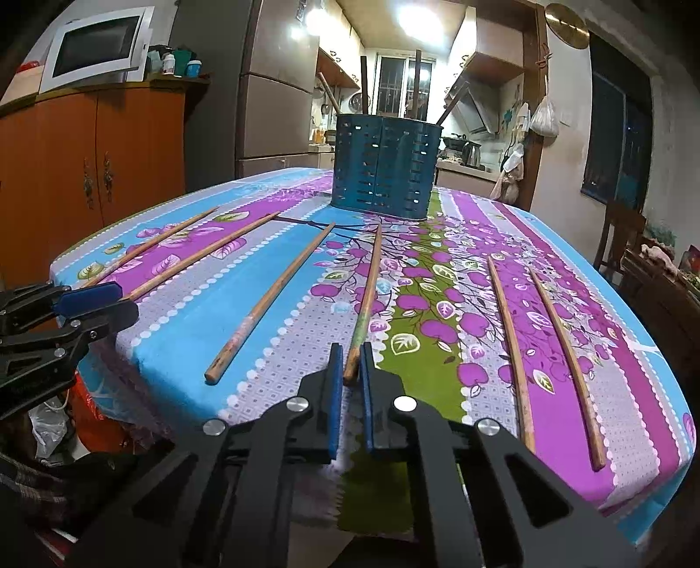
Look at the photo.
* **true distance the surface at <335, 76> to the surface at <438, 386> (cm):** 323.7
* **camera range to the surface at <259, 429> (cm):** 6.6
* **the surface at <357, 275> range from camera (cm):** 21.2
* **the surface at <495, 176> rearward offset from the surface at <226, 260> (cm):** 127.2
* **the surface at <335, 76> minus the surface at <438, 386> depth (cm):** 215.7
* **depth of the surface at <359, 272> (cm):** 21.6
